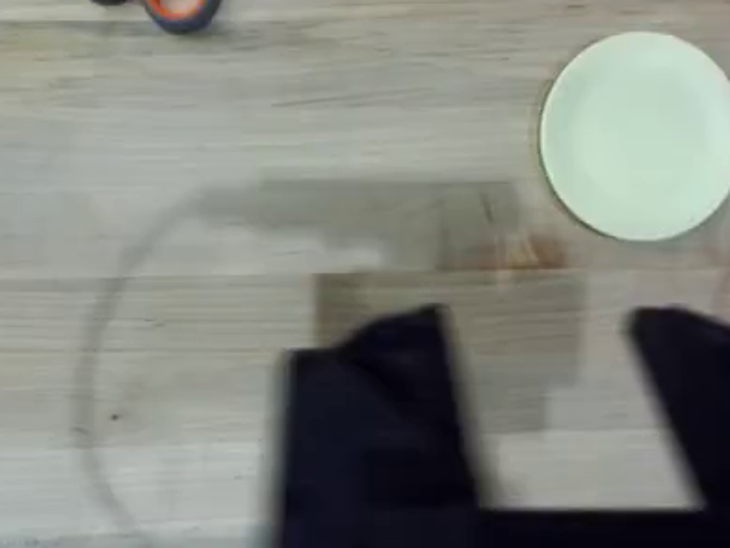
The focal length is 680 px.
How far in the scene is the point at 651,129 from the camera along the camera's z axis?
374mm

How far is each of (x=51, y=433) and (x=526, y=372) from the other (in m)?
0.26

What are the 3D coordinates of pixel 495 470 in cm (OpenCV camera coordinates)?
(7.3, 11.0, 37.5)

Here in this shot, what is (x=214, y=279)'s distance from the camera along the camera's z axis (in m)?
0.37

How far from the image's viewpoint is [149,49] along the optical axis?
367 millimetres

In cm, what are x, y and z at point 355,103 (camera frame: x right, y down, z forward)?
(-0.5, -9.4, 37.1)

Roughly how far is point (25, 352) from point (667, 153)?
0.37 meters

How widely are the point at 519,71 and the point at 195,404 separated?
0.26 meters

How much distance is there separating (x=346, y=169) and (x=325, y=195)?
0.060ft

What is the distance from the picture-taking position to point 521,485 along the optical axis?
0.38 meters

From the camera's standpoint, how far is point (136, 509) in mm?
371

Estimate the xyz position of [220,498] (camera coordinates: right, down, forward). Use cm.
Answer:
(-7.9, 12.3, 37.2)

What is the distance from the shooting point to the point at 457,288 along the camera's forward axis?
14.70 inches

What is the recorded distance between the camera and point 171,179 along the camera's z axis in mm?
368

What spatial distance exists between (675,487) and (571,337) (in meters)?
0.10

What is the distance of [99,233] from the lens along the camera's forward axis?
1.205 ft

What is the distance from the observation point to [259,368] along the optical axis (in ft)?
1.22

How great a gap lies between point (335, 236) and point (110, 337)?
0.433 feet
